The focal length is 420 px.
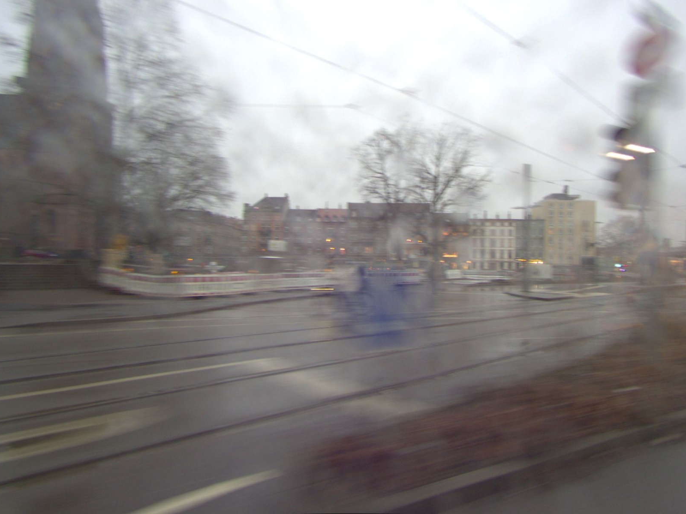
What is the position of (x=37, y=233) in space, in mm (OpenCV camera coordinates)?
(-55293, -4166, 78184)

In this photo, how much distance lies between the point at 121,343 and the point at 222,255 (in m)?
6.80

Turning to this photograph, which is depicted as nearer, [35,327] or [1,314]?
[35,327]

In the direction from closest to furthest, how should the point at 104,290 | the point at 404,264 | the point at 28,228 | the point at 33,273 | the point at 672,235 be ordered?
the point at 404,264 → the point at 672,235 → the point at 104,290 → the point at 33,273 → the point at 28,228

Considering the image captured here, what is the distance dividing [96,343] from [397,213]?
2266cm

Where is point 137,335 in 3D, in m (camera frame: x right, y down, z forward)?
(-10.33, 3.79, 21.56)

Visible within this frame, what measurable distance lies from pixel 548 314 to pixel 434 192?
56.5 m

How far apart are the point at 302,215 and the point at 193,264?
303 inches

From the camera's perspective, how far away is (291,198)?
25344mm

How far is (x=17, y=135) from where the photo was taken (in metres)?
26.8

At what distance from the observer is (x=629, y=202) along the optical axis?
544 centimetres

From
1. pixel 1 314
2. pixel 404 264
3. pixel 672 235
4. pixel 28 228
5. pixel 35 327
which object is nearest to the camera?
pixel 404 264

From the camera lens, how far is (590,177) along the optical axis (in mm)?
5786

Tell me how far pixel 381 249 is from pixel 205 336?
1909 cm

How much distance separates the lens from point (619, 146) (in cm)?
556

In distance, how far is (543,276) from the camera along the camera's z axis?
45.3m

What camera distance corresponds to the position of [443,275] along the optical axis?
2762mm

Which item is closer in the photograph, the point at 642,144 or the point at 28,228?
the point at 642,144

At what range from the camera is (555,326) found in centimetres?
438

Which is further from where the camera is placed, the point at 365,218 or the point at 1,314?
the point at 1,314

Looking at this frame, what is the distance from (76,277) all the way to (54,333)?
17528 millimetres

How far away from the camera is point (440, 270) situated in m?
2.79

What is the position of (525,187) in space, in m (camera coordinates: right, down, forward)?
(10.65, -3.92, 24.39)
